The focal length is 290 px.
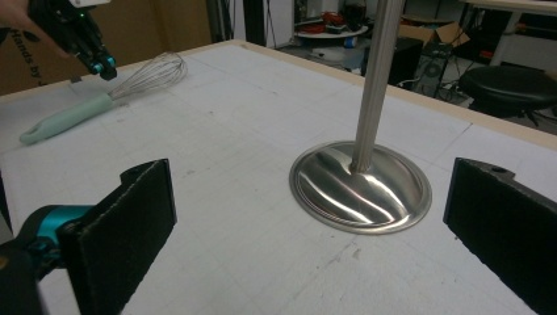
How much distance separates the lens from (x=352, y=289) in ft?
0.689

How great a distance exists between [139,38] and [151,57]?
0.428ft

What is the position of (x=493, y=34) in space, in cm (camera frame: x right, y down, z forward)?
(174.8, -99.6, 230.3)

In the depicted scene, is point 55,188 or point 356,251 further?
point 55,188

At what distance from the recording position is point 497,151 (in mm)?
340

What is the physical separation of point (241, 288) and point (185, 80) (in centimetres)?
45.3

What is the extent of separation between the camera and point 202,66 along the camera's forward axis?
24.76 inches

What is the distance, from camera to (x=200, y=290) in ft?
0.700

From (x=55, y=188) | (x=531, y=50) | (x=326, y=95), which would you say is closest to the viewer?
(x=55, y=188)

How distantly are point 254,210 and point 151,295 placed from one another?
0.360 feet

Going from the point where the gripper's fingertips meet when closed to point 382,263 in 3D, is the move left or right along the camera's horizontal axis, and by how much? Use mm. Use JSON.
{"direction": "right", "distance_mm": 75}

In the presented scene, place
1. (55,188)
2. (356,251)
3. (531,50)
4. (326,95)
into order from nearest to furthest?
1. (356,251)
2. (55,188)
3. (326,95)
4. (531,50)

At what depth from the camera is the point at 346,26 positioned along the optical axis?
112.63 inches

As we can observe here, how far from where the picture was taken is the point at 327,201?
27.6cm

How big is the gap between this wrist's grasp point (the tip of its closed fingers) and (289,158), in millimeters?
231

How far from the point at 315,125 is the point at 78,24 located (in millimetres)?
393

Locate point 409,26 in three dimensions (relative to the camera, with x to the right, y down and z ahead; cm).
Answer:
(107.1, -106.7, 232.2)

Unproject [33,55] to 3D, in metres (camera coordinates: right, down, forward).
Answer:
(-1.375, -0.570, 1.592)

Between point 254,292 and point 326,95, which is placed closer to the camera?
point 254,292

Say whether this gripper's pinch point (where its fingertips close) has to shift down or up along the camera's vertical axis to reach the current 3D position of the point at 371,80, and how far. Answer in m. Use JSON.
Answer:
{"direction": "up", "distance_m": 0.071}

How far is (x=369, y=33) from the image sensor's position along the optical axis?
3.046 metres

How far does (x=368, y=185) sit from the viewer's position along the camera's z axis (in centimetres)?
28.5

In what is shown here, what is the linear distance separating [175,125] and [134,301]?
263 mm

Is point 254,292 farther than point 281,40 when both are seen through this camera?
No

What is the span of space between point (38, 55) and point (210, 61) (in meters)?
1.573

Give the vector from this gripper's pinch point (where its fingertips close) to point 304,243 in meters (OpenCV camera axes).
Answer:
(0.013, 0.068, 0.132)

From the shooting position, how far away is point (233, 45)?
75.6cm
